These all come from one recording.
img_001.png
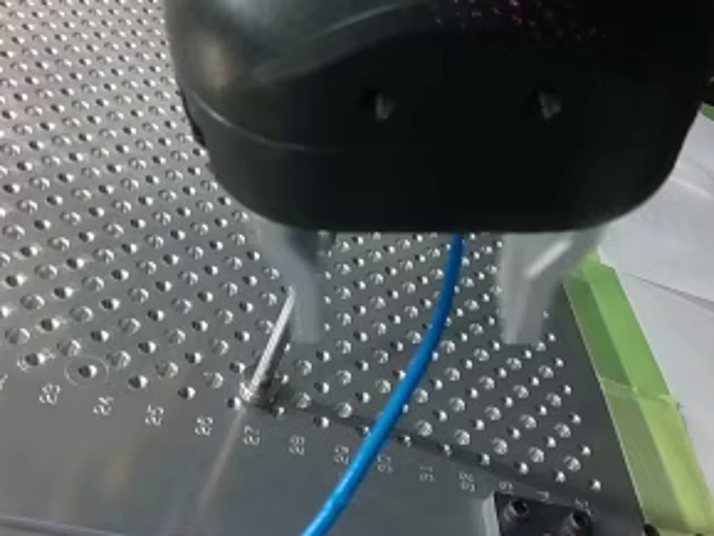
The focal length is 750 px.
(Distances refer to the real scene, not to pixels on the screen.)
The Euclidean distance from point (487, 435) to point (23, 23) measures 0.381 metres.
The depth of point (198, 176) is 0.429 metres.
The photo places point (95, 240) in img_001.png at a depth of 0.360 metres.
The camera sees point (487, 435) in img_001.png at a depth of 0.359 metres.
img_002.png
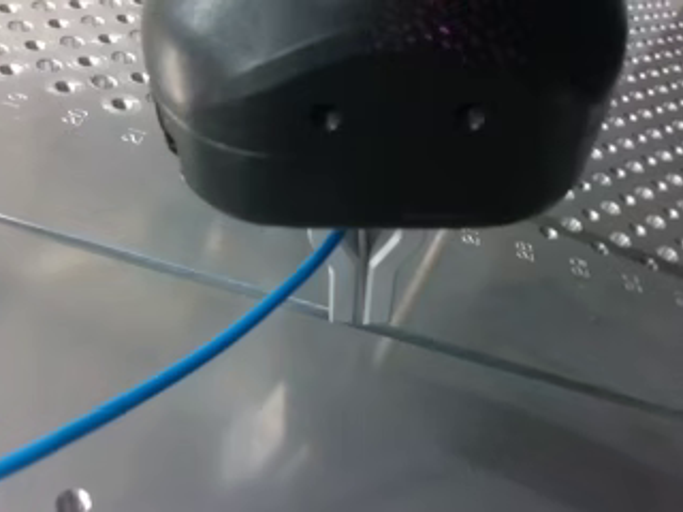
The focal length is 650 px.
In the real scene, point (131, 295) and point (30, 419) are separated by 0.042 metres, point to point.
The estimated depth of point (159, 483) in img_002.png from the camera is 0.133 metres.
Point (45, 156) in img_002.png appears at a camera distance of 0.196 metres.
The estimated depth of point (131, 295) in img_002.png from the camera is 0.167 metres.
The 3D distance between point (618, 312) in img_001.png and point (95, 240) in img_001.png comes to 0.323 metres.
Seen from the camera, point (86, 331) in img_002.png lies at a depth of 0.155 metres.
